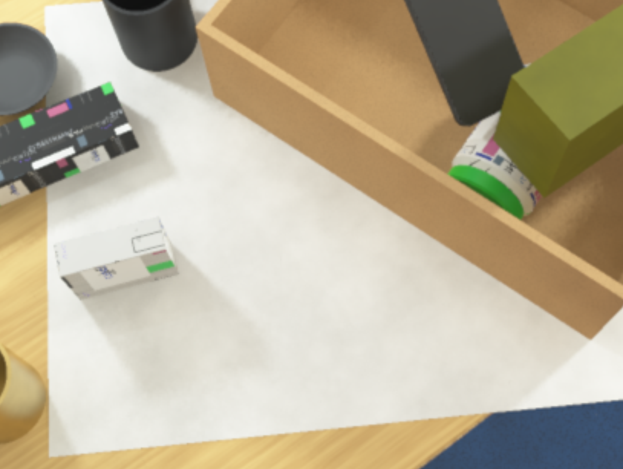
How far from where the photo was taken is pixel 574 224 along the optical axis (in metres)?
0.882

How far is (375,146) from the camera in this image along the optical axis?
2.600 ft

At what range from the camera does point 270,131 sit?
0.916 metres

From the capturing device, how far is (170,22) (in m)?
0.876

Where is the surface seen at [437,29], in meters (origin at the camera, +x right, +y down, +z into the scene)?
(0.096, -0.156, 0.810)

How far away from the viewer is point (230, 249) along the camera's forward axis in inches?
34.94

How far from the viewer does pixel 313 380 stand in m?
0.850

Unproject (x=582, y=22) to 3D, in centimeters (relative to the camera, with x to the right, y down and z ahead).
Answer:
(24.1, -18.9, 94.2)

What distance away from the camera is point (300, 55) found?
939 mm

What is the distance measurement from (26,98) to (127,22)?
0.431ft

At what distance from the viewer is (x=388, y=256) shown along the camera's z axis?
2.891 feet

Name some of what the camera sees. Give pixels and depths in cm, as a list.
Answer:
- block [611, 80]: 73.7 cm
- bowl [5, 68]: 94.2 cm
